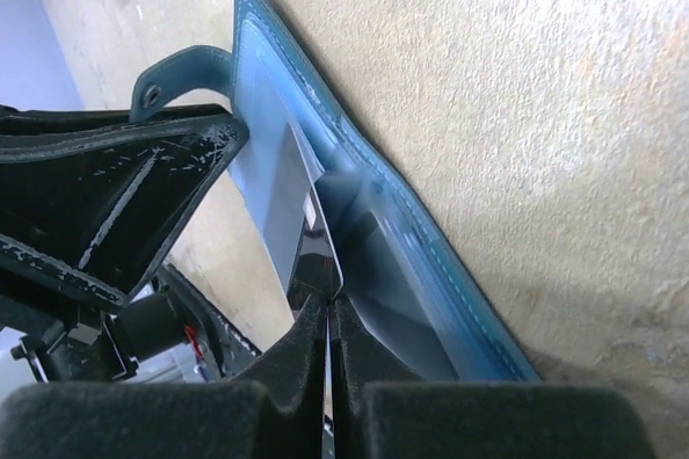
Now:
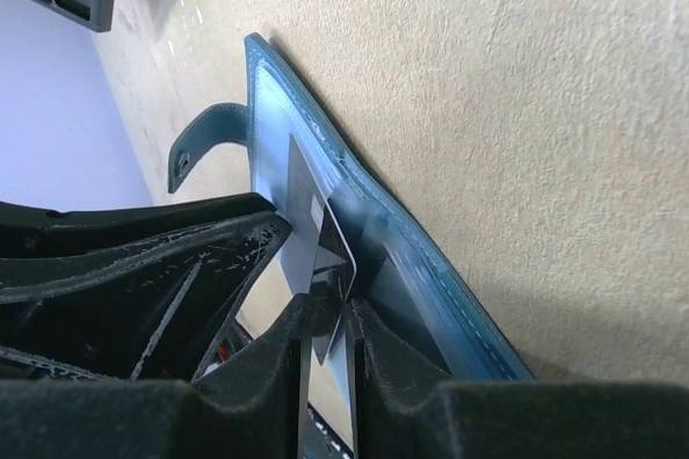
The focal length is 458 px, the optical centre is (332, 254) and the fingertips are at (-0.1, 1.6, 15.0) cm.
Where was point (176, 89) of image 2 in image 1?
[144, 57]
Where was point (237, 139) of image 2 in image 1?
[217, 87]
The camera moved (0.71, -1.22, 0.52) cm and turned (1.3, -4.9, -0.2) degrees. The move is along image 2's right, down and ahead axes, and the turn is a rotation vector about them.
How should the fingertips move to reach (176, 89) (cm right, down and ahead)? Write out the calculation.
Same point in image 1: (144, 57)
Lens distortion: small, but there's too little parallax to triangulate reliably
Depth ≈ 29.1 cm
Right of the camera = (x - centre x) × depth / focal length = (176 - 332) × 29.1 / 458 = -9.9 cm
Down from the camera = (y - centre y) × depth / focal length = (89 - 254) × 29.1 / 458 = -10.5 cm
From the fingertips = (right, down, depth) - fingertips = (-9.9, -10.5, 29.1) - (-0.1, 1.6, 15.0) = (-9.8, -12.1, 14.1) cm
Between the fingers? no
